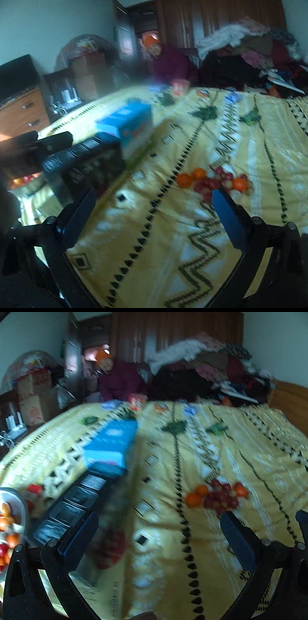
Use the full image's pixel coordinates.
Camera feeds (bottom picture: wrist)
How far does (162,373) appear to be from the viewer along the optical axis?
1.315 meters

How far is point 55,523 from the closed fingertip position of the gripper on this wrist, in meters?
0.125

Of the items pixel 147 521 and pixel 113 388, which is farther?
pixel 113 388

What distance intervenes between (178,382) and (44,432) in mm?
1284

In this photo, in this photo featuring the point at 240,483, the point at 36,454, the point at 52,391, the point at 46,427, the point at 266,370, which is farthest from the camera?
the point at 52,391

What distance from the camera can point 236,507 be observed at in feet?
1.080

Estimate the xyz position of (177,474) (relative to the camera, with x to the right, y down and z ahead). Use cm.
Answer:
(6.9, 2.6, 42.9)

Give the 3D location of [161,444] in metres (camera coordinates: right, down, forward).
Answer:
(0.027, -0.083, 0.567)

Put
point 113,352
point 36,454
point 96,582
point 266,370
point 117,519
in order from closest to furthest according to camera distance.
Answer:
point 96,582 < point 117,519 < point 36,454 < point 266,370 < point 113,352

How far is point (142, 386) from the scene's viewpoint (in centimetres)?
130.1

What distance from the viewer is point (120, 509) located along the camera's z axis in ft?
0.815

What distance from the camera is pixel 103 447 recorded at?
25.9 centimetres

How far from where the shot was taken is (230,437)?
2.239 feet

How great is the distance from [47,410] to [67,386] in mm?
725

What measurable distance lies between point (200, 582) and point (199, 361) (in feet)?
5.487

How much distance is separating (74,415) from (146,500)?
0.883 meters

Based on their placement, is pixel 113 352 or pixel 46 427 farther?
pixel 113 352

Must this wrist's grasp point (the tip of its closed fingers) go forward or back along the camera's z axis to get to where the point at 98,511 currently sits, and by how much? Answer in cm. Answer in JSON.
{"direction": "forward", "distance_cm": 4.1}

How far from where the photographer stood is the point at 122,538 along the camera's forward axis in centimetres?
23.1

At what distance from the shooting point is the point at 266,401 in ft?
3.450

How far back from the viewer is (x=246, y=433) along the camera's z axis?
76.6cm

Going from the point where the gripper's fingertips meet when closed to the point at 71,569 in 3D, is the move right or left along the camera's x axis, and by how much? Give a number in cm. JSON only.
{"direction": "left", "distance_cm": 5.1}

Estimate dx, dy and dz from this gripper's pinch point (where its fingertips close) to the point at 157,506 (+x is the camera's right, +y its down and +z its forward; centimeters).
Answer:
(0.2, 5.5, 19.9)

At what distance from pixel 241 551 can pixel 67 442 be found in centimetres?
66.6

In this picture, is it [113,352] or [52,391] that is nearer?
[52,391]

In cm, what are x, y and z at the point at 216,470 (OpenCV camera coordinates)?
(20.1, 1.4, 44.2)

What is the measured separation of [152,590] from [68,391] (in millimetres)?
2433
